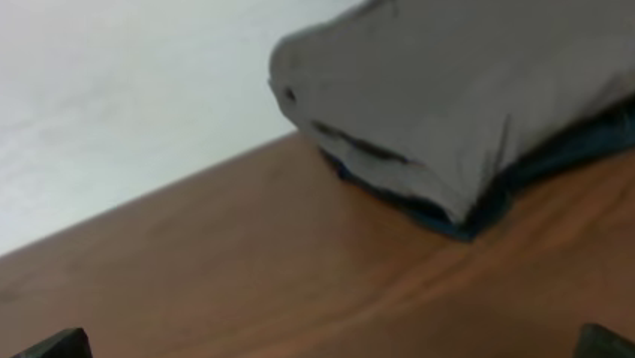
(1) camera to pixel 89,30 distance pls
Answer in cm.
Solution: 54 cm
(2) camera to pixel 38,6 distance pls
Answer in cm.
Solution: 52 cm
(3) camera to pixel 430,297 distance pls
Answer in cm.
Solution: 32 cm
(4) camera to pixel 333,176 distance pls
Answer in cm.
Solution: 50 cm
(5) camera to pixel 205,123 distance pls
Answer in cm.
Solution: 60 cm
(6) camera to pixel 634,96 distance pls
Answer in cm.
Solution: 36 cm
